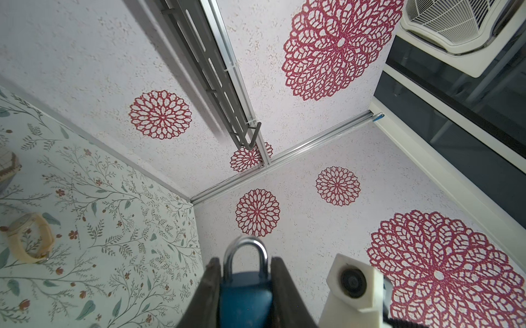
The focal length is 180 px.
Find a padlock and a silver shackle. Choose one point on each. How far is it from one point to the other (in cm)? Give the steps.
Padlock: at (245, 293), depth ≈ 6.7 cm
Silver shackle: at (243, 240), depth ≈ 8.4 cm
Offset in the image plane ≈ 1.2 cm
Depth offset = 8.4 - 6.7 = 1.7 cm
Total distance = sqrt(offset in the image plane^2 + depth offset^2) = sqrt(1.2^2 + 1.7^2) = 2.1 cm
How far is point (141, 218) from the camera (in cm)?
53.7
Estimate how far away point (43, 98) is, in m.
0.414
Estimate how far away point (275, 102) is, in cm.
64.4
